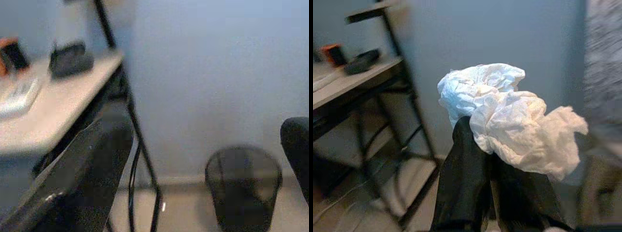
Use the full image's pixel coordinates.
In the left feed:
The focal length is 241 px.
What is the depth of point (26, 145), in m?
0.350
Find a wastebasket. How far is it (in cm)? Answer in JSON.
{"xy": [244, 197], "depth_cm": 92.2}
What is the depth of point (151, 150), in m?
0.892
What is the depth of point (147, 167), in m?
0.886
